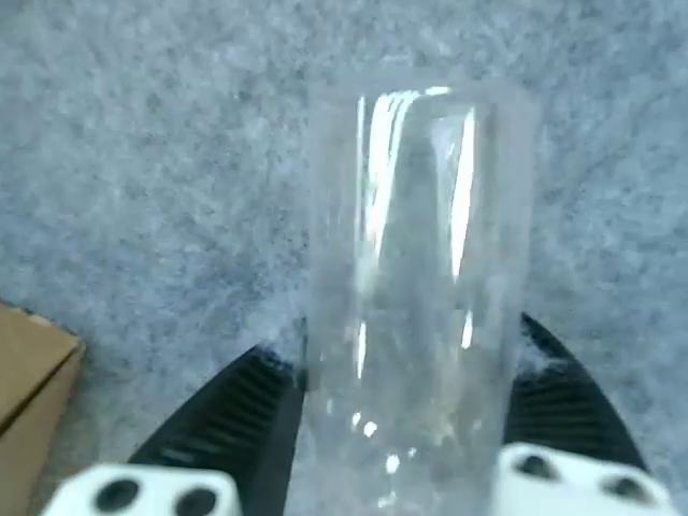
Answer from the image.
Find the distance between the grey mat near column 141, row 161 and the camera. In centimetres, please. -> 11.3 cm
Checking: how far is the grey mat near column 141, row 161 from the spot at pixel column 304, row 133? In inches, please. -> 1.5 in
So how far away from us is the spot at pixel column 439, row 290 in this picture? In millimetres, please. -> 112 mm
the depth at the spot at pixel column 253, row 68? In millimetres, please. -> 103 mm
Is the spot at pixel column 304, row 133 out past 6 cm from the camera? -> Yep
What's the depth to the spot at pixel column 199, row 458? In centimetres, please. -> 8.4 cm
